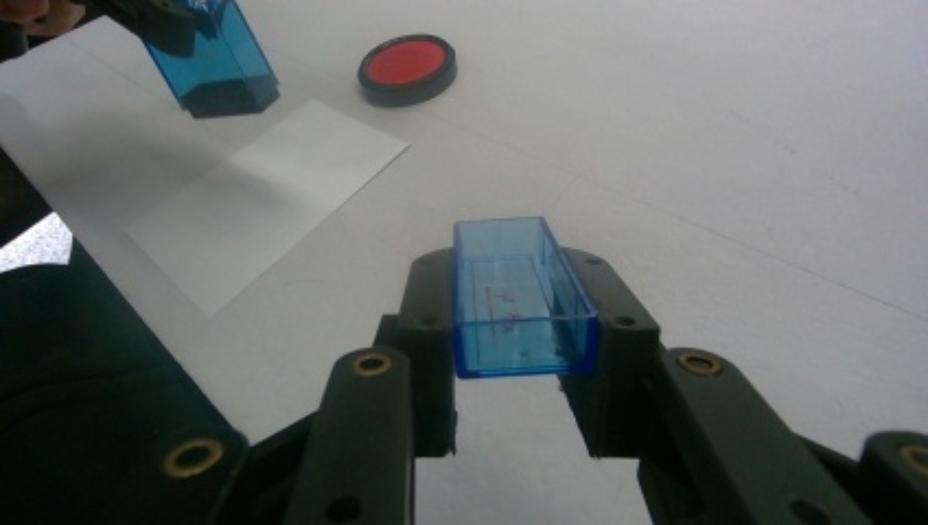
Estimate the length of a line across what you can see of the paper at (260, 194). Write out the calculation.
Actual span ≈ 14.5 cm
Edge pixels: (167, 274), (348, 119)
Span in the image = √((348 - 167)² + (274 - 119)²) = 238 px
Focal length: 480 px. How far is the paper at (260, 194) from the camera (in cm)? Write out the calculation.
Distance from the camera = focal length × actual span / span in the image = 480 × 14.5 / 238 = 29.2 cm
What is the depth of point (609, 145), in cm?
26.3
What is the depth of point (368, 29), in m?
0.39
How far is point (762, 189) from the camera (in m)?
0.23
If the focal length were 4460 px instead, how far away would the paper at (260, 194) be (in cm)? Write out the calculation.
Distance from the camera = focal length × actual span / span in the image = 4460 × 14.5 / 238 = 271.7 cm
